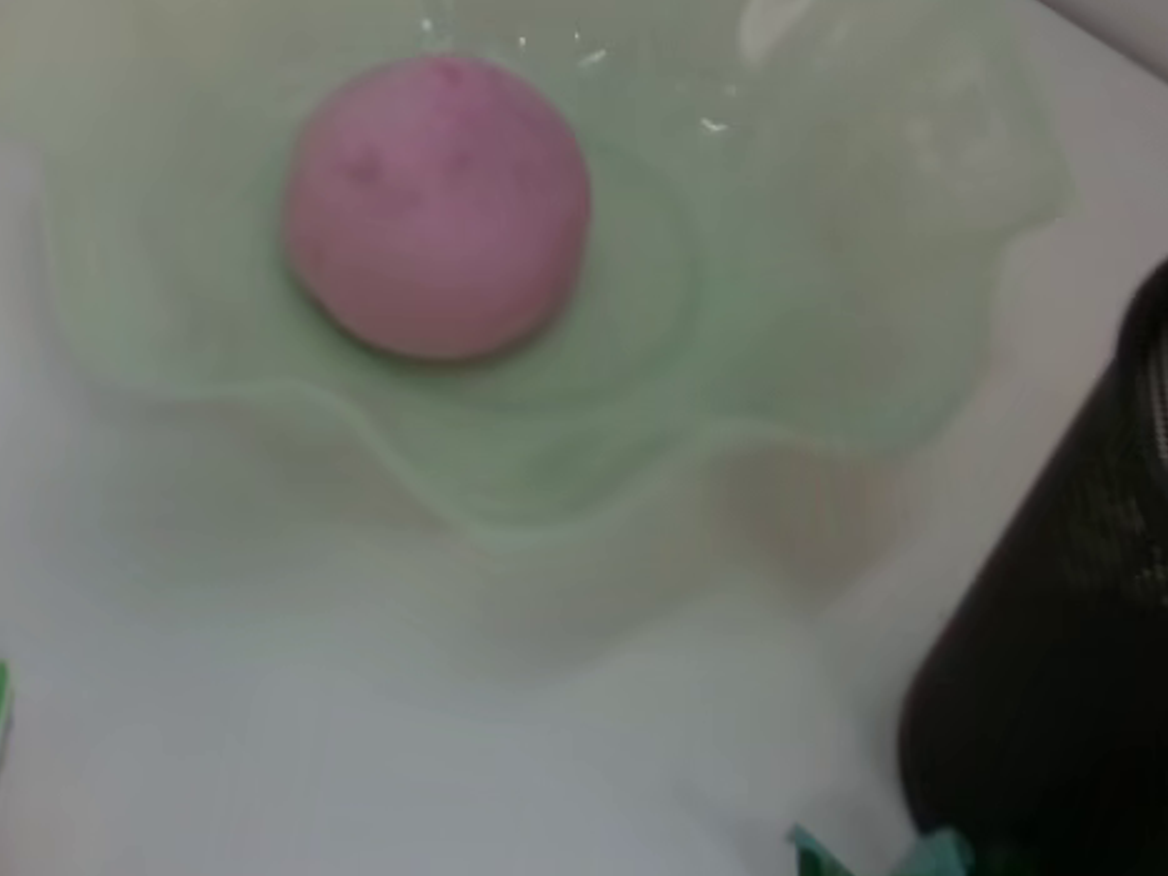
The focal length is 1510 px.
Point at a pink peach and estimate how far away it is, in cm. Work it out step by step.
Position in the image: (438, 203)
Edges: (283, 208), (589, 208)
Apparent size = 589 - 283 = 306 px
Actual size ~ 6.5 cm
Depth = focal length * actual size / apparent size = 1510 * 6.5 / 306 = 32.1 cm
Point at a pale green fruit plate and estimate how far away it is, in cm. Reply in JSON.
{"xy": [821, 276], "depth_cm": 34.4}
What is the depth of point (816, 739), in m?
0.287
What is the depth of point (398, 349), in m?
0.317
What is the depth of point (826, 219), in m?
0.350
